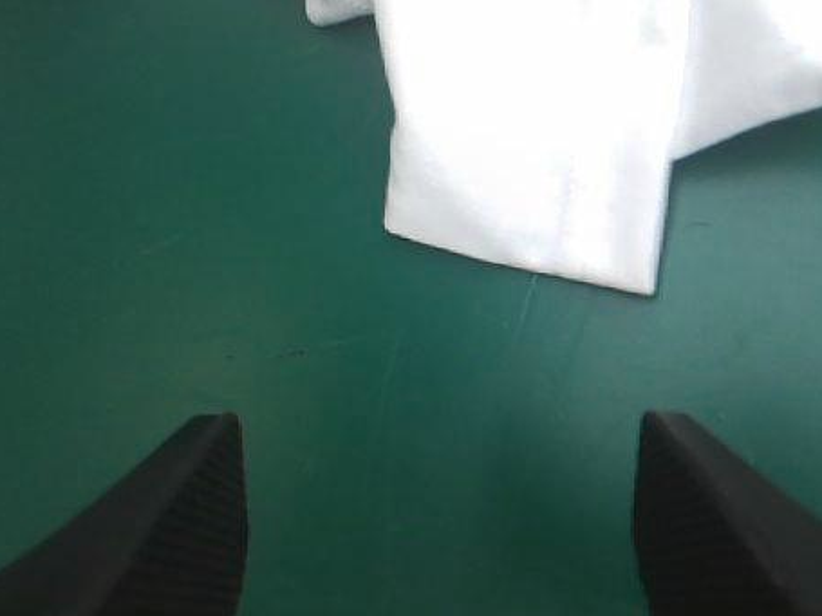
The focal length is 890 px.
**Question:** How far away along the pointing direction is the T-shirt seen at column 551, row 89 from the gripper fingertips, in cm?
**Answer:** 9.3

**Question:** Is my end effector aligned on the T-shirt seen at column 551, row 89 inside 2 centimeters? Yes or no?
**Answer:** No.

